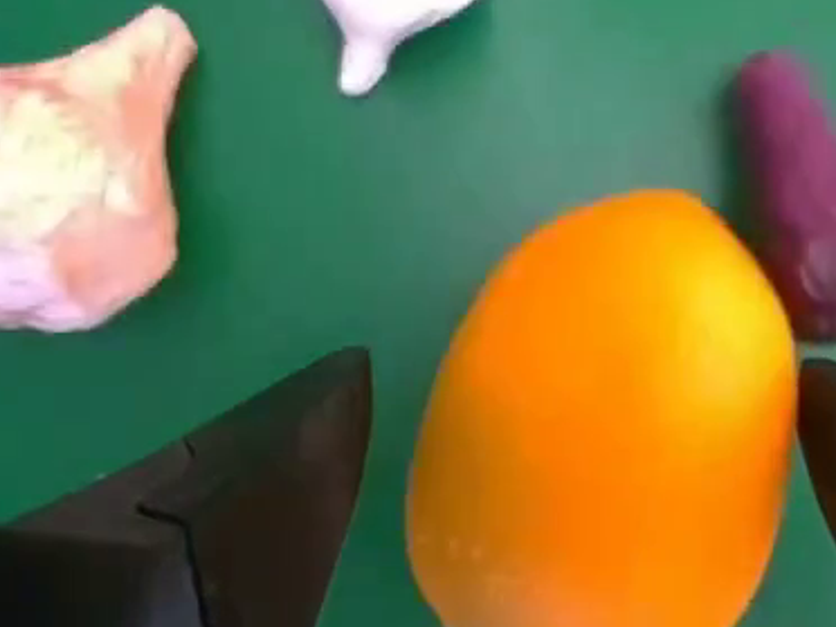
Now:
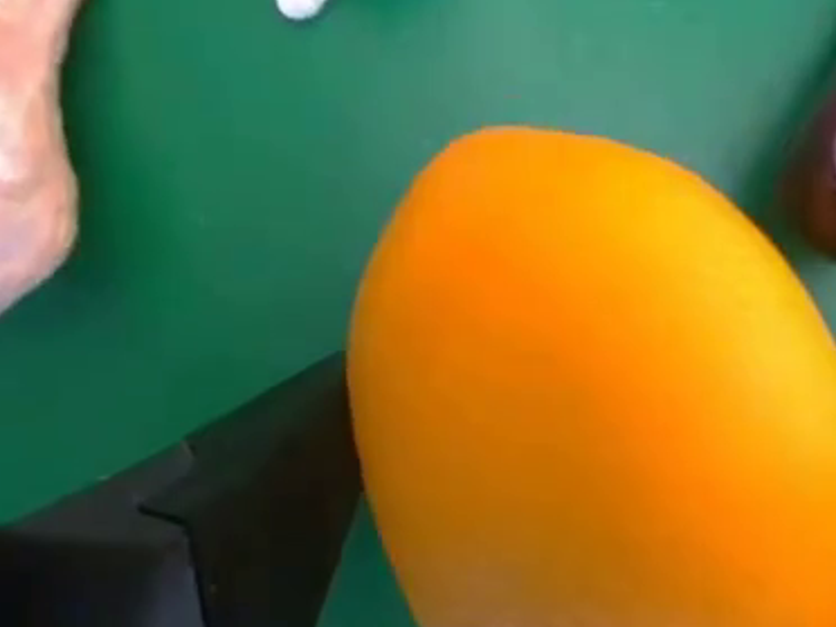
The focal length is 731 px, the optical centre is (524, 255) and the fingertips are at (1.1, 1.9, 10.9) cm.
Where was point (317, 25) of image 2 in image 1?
[368, 102]
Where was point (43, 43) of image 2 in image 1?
[161, 108]
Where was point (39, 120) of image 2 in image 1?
[156, 168]
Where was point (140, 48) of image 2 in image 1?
[228, 111]
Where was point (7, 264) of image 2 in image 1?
[130, 276]
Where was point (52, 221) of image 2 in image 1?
[161, 245]
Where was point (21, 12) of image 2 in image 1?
[147, 84]
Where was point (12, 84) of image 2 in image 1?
[140, 141]
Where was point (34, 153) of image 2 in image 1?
[153, 194]
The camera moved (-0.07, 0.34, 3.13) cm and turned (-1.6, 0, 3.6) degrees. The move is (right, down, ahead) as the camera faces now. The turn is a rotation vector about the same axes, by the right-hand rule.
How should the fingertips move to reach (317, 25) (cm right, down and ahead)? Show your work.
Match in image 1: (368, 102)
Lens distortion: small
Without the rotation = (368, 102) rotated by (1.6, 0, -3.6) degrees = (357, 91)
Parallax in y = 91 - 25 = 66 px
Pixels from centre = 91 - 255 = -164 px
Depth = (focal length * move down - pixels from centre * move ahead) / parallax = (731 * 0.34 - (-164) * 3.13) / 66 = (248.54 - (-513.32)) / 66 = 761.86 / 66 = 11.5 cm
Right of the camera = (x - centre x) * depth / focal length = (317 - 524) * 11.5 / 731 = -3.3 cm
Down from the camera = (y - centre y) * depth / focal length = (25 - 255) * 11.5 / 731 = -3.6 cm
From the fingertips = (right, down, depth) - fingertips = (-3.3, -3.6, 11.5) - (1.1, 1.9, 10.9) = (-4.4, -5.5, 0.6) cm
If I closed now, would that point be between the fingertips? no
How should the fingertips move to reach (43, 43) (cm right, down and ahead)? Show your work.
Match in image 1: (161, 108)
Lens distortion: small
Without the rotation = (161, 108) rotated by (1.6, 0, -3.6) degrees = (150, 110)
Parallax in x = 150 - 43 = 107 px
Pixels from centre = 150 - 524 = -374 px
Depth = (focal length * move right - pixels from centre * move ahead) / parallax = (731 * (-0.07) - (-374) * 3.13) / 107 = (-51.17 - (-1170.62)) / 107 = 1119.45 / 107 = 10.5 cm
Right of the camera = (x - centre x) * depth / focal length = (43 - 524) * 10.5 / 731 = -6.9 cm
Down from the camera = (y - centre y) * depth / focal length = (43 - 255) * 10.5 / 731 = -3.0 cm
From the fingertips = (right, down, depth) - fingertips = (-6.9, -3.0, 10.5) - (1.1, 1.9, 10.9) = (-8.0, -4.9, -0.4) cm
If I closed now, would that point be between the fingertips? no
